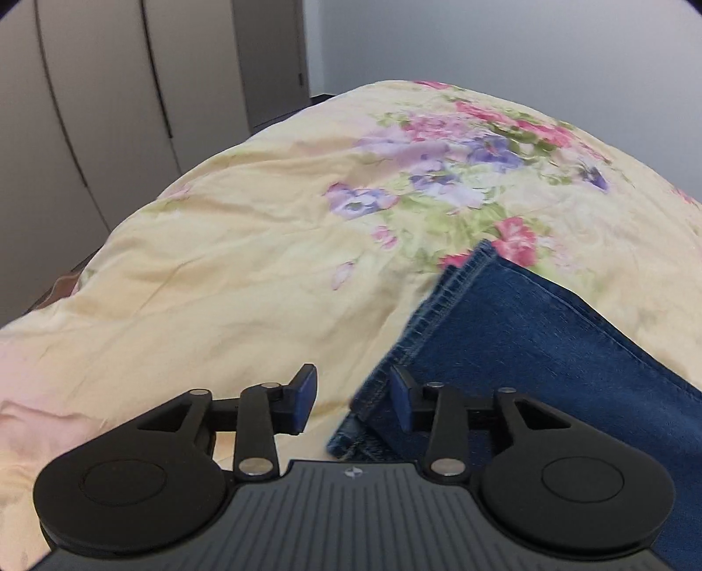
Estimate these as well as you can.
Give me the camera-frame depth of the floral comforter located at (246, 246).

10.8 in

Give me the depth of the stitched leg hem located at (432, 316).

8.0 in

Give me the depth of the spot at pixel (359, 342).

8.9 in

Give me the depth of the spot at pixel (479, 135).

17.7 in

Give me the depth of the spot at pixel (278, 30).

68.2 in

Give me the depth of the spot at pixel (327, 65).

83.9 in

